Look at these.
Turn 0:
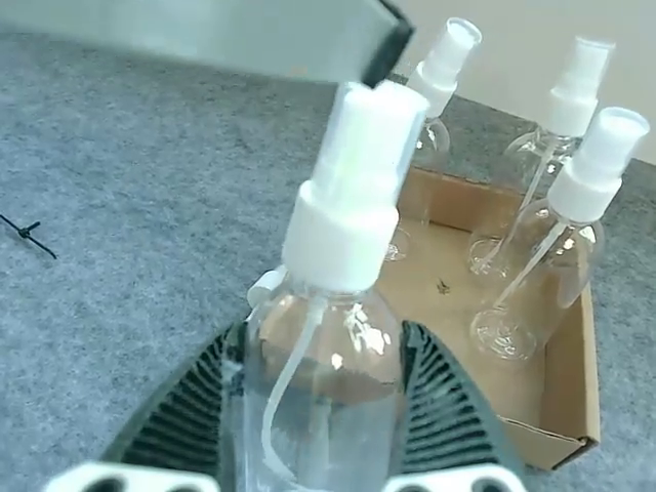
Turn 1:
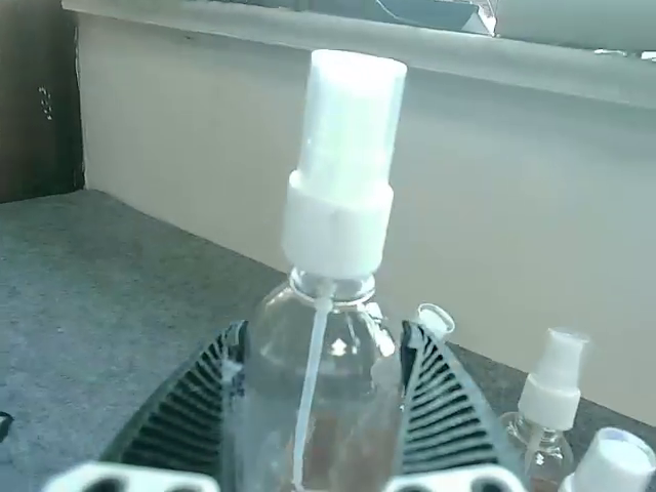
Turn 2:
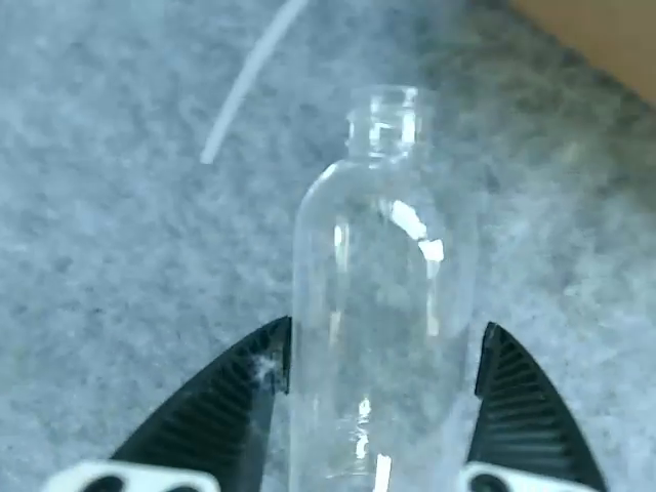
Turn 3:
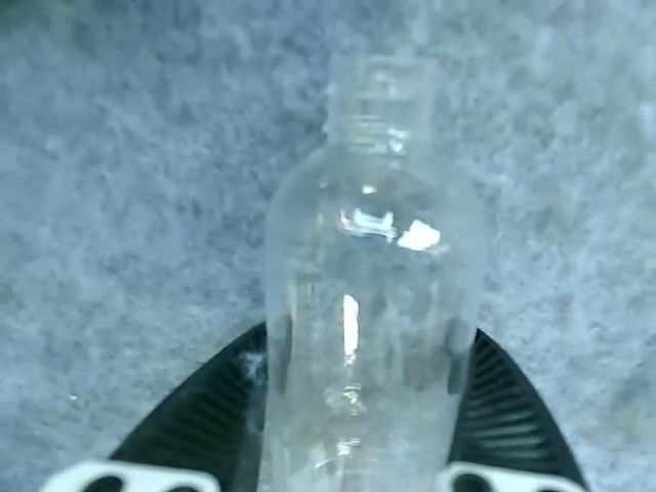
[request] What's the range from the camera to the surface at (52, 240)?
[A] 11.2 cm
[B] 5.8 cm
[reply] A
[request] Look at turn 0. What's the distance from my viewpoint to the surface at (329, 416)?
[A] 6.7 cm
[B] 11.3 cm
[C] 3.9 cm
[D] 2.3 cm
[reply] B
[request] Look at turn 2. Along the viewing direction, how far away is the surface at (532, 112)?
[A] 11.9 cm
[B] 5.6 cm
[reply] A
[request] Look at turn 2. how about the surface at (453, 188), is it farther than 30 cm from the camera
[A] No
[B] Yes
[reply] A
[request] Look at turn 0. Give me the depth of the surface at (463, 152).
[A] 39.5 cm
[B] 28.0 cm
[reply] A
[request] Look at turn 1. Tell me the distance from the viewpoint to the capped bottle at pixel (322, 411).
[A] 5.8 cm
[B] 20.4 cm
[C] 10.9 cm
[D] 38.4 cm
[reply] C
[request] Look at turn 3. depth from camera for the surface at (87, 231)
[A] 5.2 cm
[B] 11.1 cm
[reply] B
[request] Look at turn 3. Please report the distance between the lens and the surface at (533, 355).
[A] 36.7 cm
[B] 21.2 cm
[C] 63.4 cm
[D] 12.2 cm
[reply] D
